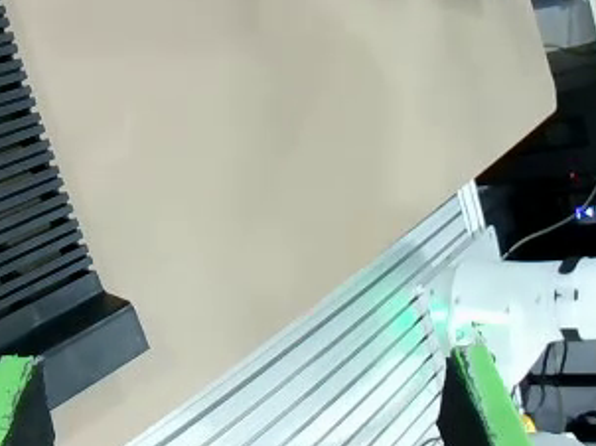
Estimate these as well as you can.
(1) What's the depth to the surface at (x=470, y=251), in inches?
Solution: 41.3 in
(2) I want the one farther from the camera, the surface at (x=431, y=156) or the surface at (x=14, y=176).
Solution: the surface at (x=431, y=156)
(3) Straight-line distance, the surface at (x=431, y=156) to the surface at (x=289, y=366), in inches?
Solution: 10.6 in
